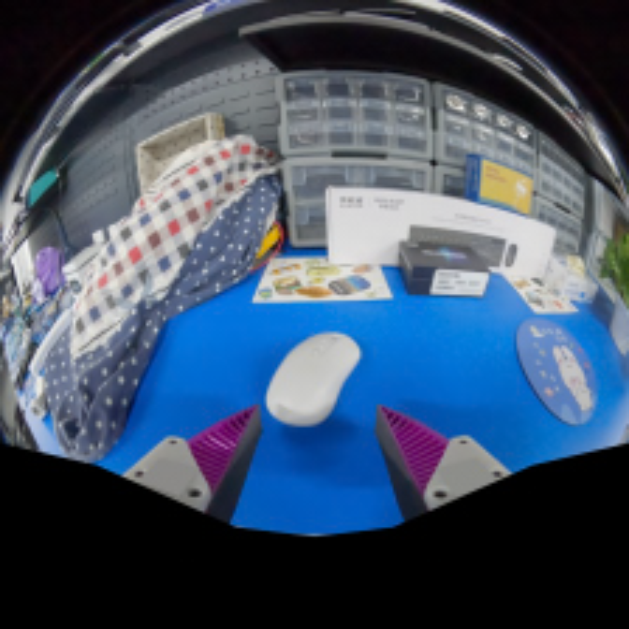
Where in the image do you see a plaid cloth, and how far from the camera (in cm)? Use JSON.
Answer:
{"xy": [155, 268], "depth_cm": 29.6}

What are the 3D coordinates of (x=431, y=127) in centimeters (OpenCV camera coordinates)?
(21.2, -33.9, 30.8)

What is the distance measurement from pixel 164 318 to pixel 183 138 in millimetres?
503

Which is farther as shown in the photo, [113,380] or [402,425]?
[113,380]

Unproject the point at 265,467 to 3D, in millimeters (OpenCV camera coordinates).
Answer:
(-42, 129, 174)

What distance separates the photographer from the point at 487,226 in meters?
0.349

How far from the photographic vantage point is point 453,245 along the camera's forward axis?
378 millimetres

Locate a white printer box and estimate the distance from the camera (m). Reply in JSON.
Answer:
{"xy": [416, 226], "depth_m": 0.375}

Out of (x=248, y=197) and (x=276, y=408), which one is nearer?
(x=276, y=408)

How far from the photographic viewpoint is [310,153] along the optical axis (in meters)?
0.376

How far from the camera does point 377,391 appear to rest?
231 mm

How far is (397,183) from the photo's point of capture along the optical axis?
1.280ft

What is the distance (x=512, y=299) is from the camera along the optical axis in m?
0.337

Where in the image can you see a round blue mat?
(560, 366)

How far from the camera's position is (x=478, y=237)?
36.6cm

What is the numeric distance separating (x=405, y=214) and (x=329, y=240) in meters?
0.138

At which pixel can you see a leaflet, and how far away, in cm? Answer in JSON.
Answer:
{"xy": [318, 282], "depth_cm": 39.8}

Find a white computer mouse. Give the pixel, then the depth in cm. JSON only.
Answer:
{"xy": [313, 377], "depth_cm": 21.7}

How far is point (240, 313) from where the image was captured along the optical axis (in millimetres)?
345

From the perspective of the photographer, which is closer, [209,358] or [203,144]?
[209,358]

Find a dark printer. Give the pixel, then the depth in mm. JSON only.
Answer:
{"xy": [445, 268], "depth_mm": 322}

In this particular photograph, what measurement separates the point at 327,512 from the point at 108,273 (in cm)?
38.7
